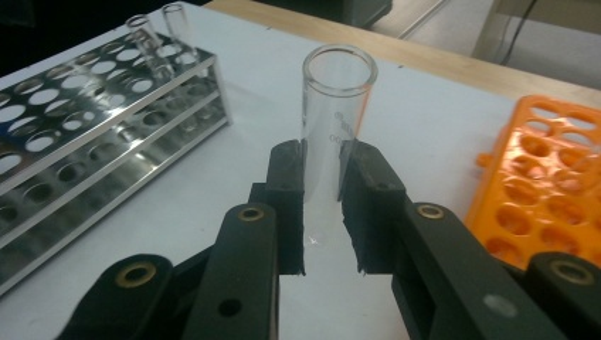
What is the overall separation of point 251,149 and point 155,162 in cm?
8.1

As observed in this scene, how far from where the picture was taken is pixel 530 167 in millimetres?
192

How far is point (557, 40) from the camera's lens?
169.2 cm

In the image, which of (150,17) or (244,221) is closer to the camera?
(244,221)

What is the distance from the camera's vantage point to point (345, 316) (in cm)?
18.5

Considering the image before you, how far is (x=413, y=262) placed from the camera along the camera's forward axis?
0.07 meters

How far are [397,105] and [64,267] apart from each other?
1.022 ft

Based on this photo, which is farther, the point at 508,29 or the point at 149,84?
the point at 508,29

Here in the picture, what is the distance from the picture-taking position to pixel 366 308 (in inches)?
7.39

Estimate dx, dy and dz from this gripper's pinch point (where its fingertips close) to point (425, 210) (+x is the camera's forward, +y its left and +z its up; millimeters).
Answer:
(-37, -22, -3)

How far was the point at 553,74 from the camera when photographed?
58.47 inches

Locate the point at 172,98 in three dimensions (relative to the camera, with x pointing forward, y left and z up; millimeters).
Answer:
(248, 103, 58)

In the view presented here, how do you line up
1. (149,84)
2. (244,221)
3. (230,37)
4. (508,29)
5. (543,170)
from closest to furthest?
(244,221) → (543,170) → (149,84) → (230,37) → (508,29)

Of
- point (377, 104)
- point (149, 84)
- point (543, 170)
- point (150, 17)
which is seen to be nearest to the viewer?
point (543, 170)

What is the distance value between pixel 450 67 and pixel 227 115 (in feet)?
0.95

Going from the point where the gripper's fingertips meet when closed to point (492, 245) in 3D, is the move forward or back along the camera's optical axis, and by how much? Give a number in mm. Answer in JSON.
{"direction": "forward", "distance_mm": 49}

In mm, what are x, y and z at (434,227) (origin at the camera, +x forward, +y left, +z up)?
(68, -30, -13)

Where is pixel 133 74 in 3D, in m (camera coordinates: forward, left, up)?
(0.236, 0.128, 0.073)

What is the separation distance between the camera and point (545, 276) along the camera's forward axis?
0.185 ft

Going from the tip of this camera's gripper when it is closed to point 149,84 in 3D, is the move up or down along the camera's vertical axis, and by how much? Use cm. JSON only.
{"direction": "up", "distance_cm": 7.0}

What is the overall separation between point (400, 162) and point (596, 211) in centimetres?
12.6

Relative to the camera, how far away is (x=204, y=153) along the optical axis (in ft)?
0.92

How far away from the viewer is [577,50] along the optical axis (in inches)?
63.72

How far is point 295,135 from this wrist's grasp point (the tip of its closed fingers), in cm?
18.4

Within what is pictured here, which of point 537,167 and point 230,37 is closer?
point 537,167

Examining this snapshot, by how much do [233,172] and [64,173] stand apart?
0.12 meters

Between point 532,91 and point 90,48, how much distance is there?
56.9 centimetres
